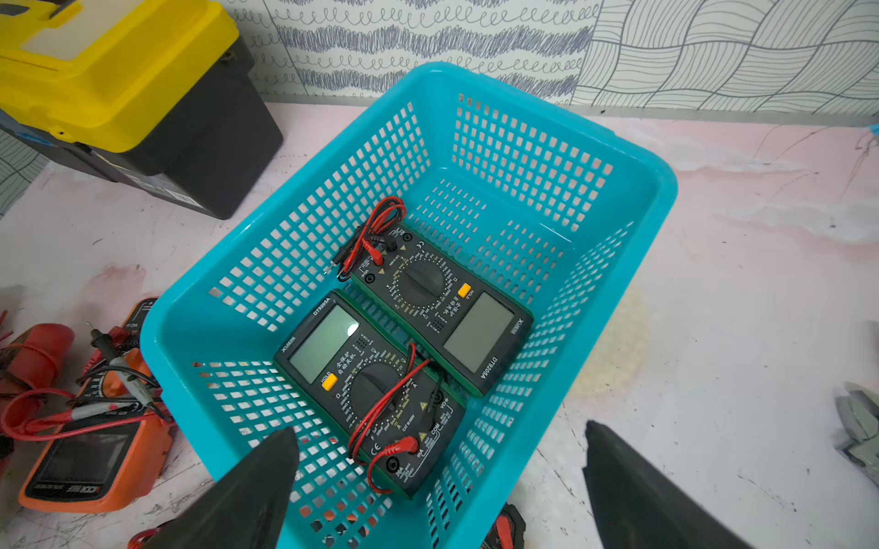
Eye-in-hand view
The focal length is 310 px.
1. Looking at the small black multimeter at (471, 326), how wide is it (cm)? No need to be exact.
~8 cm
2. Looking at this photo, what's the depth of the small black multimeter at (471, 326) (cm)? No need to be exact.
~28 cm
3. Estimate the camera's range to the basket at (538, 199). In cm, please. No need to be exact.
~33 cm
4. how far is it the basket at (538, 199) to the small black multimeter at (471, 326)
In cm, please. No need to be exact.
~15 cm
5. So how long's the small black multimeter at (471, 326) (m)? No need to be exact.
~0.16 m
